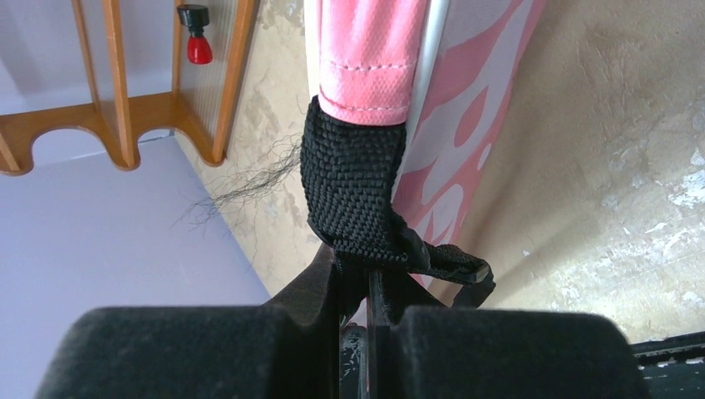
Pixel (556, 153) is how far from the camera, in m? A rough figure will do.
Somewhere near 0.27 meters.
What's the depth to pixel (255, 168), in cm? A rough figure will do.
Looks like 61 centimeters.
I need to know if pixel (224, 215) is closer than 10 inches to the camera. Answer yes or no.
No.
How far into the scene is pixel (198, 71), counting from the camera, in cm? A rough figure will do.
About 62 centimeters from the camera.
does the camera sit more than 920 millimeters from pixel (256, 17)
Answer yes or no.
No.
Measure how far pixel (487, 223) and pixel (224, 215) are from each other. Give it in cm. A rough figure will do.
Somewhere around 63 centimeters.
